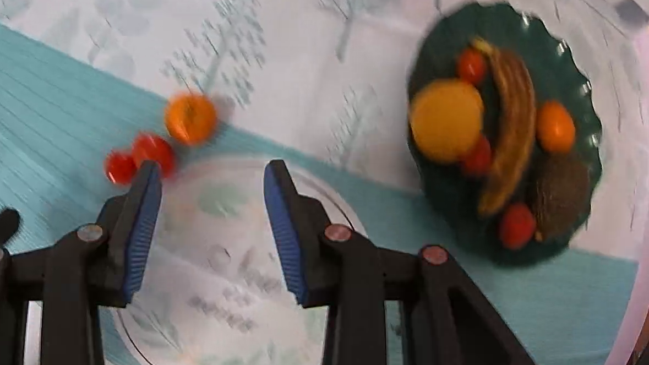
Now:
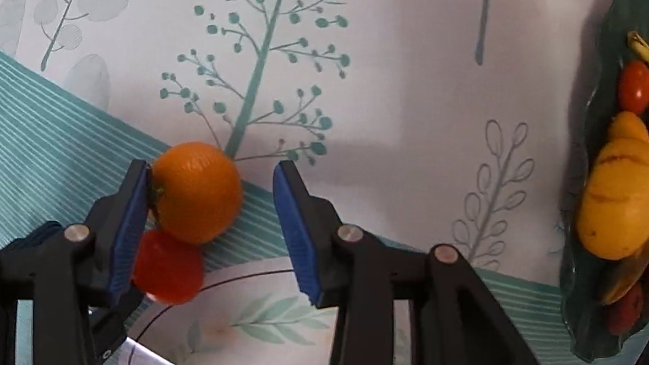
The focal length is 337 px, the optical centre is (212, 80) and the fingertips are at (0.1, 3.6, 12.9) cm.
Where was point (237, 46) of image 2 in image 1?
[206, 50]
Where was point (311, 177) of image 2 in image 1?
[242, 114]
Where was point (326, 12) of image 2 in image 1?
[253, 35]
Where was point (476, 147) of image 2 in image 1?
[337, 100]
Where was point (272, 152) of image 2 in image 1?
[222, 100]
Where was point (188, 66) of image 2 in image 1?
[179, 60]
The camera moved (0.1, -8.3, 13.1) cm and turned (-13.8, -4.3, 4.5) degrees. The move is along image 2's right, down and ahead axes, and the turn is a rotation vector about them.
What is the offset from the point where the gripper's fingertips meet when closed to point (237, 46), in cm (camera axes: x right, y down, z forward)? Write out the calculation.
In image 1: (206, 50)
Lens distortion: small
Without the rotation = (206, 50) rotated by (13.8, 4.3, -4.5) degrees = (226, -36)
Disparity in y = -36 − 46 = -82 px
Pixels from centre = -36 − 80 = -116 px
Depth = (focal length × move down − pixels from centre × move ahead) ÷ disparity = (337 × (-8.3) − (-116) × 13.1) ÷ (-82) = (-2797.1 − (-1519.6)) ÷ (-82) = -1277.5 ÷ (-82) = 15.6 cm
Right of the camera = (x − centre x) × depth ÷ focal length = (237 − 212) × 15.6 ÷ 337 = 1.2 cm
Down from the camera = (y − centre y) × depth ÷ focal length = (46 − 80) × 15.6 ÷ 337 = -1.6 cm
From the fingertips = (right, down, depth) − fingertips = (1.2, -1.6, 15.6) − (0.1, 3.6, 12.9) = (1.1, -5.2, 2.7) cm
Between the fingers? no
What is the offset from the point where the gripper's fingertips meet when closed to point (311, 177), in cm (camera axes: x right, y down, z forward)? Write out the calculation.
In image 1: (242, 114)
Lens distortion: small
Without the rotation = (242, 114) rotated by (13.8, 4.3, -4.5) degrees = (267, 29)
Disparity in y = 29 − 177 = -148 px
Pixels from centre = 29 − 80 = -51 px
Depth = (focal length × move down − pixels from centre × move ahead) ÷ disparity = (337 × (-8.3) − (-51) × 13.1) ÷ (-148) = (-2797.1 − (-668.1)) ÷ (-148) = -2129 ÷ (-148) = 14.4 cm
Right of the camera ≈ 4.5 cm
Down from the camera ≈ 4.4 cm
From the fingertips = (right, down, depth) − fingertips = (4.5, 4.4, 14.4) − (0.1, 3.6, 12.9) = (4.4, 0.8, 1.5) cm
Between the fingers? maybe
